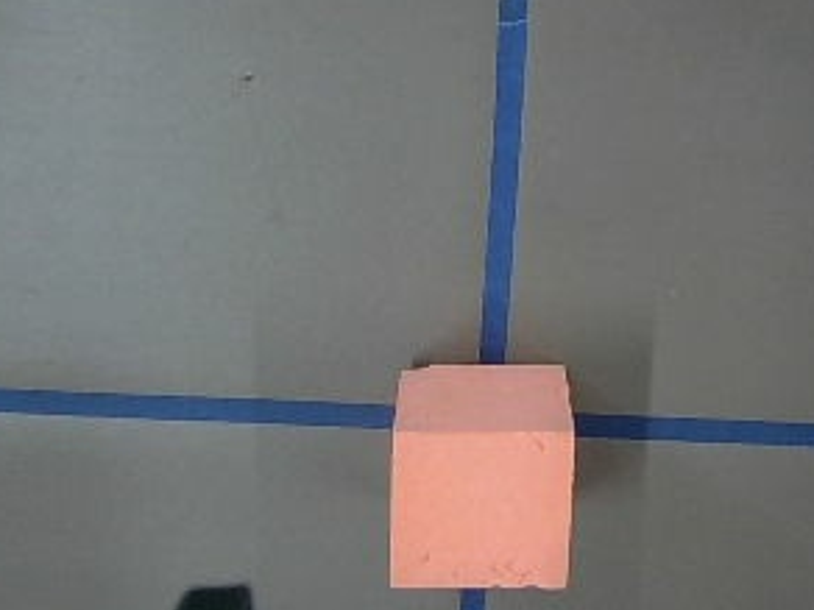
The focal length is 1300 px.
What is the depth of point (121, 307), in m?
0.48
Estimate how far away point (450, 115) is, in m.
0.47
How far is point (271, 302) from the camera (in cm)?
48.0
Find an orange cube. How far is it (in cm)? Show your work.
Pixel: (480, 433)
Edge pixels: (482, 366), (482, 586)
Apparent size = 586 - 366 = 220 px
True size ≈ 7.7 cm
Depth = focal length * true size / apparent size = 1300 * 7.7 / 220 = 45.5 cm
